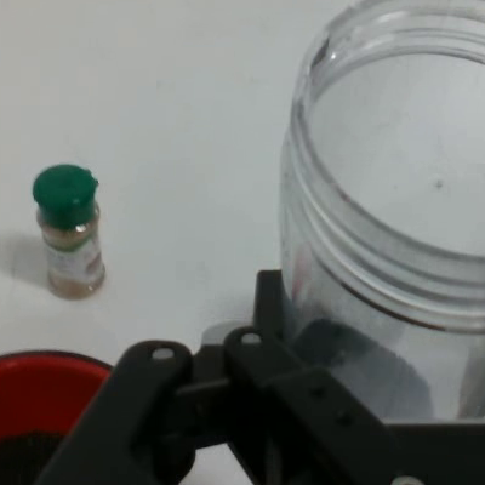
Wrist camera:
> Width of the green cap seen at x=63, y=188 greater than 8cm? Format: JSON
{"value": false}
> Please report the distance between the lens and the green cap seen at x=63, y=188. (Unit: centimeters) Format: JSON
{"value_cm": 44.3}
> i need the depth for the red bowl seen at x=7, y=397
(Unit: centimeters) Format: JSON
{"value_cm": 42.1}
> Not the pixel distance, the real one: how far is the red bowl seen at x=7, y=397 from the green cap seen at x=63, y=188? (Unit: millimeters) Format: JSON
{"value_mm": 124}
